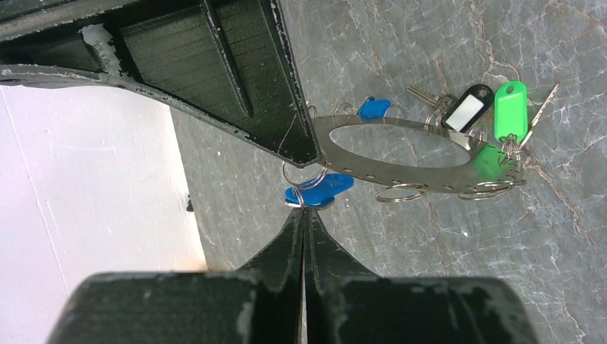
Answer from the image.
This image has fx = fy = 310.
The side of the image the green tag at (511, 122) must move toward to reach the blue-tagged key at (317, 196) is the left.
The vertical direction in the picture that takes the green tag to the blue-tagged key is down.
the blue-tagged key is the destination; in depth from the camera, the green tag goes closer
